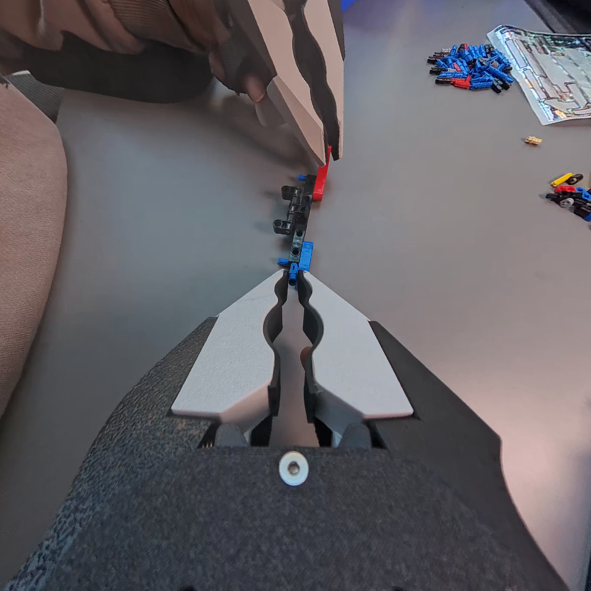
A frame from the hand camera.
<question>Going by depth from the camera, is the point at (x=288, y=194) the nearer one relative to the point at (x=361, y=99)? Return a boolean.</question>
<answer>True</answer>
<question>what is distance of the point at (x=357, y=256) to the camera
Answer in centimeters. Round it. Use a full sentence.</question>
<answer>The point at (x=357, y=256) sits 19 cm from the camera.</answer>
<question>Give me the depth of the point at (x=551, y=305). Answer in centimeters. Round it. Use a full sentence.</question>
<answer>The depth of the point at (x=551, y=305) is 19 cm.</answer>
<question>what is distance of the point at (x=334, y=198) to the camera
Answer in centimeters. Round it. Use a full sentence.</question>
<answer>From where the picture was taken, the point at (x=334, y=198) is about 21 cm away.</answer>
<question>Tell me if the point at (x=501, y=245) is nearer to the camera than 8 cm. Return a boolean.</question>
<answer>False</answer>
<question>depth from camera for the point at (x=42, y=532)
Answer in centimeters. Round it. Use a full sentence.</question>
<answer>In camera coordinates, the point at (x=42, y=532) has a depth of 13 cm.</answer>
